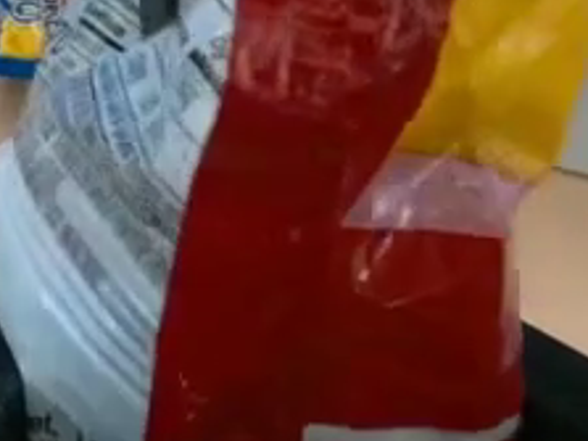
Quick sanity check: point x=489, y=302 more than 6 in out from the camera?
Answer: No
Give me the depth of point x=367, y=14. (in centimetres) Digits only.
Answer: 6.2
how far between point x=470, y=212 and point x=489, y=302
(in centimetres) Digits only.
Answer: 0.7
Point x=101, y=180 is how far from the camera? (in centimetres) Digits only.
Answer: 7.4
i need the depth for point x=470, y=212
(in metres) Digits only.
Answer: 0.066
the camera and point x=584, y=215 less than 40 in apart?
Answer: Yes
